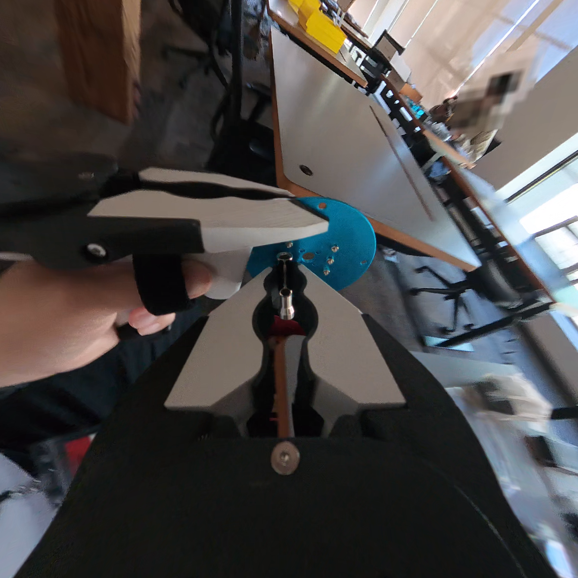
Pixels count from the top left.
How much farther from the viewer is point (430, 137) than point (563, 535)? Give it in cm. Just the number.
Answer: 157
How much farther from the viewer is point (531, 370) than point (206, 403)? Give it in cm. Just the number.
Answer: 228
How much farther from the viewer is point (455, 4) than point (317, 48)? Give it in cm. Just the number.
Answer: 296
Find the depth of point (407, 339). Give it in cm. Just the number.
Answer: 168
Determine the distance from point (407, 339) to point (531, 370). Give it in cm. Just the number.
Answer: 172
